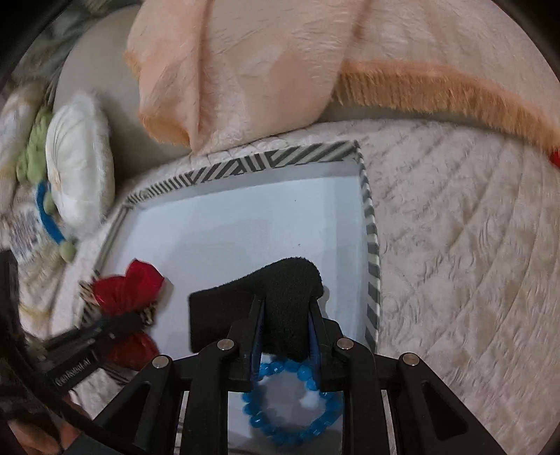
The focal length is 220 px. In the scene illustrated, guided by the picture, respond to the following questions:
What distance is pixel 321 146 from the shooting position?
16.2cm

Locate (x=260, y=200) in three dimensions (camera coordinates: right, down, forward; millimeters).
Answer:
(-20, -45, 201)

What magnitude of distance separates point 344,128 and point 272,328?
0.766 ft

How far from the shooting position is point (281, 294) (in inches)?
4.41

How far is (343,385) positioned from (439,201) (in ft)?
0.51

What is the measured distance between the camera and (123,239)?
10.39 inches

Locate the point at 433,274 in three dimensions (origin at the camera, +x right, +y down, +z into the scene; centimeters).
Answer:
(10.1, 1.8, 11.8)

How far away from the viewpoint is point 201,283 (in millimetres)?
179

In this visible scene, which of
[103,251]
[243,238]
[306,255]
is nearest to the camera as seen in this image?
[306,255]

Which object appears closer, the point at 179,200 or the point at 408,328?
the point at 408,328

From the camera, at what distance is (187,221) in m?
0.23

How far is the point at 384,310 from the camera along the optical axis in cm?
12.1

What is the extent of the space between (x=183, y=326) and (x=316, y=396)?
0.402 feet

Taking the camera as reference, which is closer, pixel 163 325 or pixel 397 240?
pixel 397 240

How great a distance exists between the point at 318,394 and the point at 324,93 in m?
0.27

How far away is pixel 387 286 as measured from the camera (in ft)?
0.42

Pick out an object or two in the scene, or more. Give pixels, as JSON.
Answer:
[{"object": "blue beaded bracelet", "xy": [290, 402]}]

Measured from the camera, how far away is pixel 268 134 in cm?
25.9
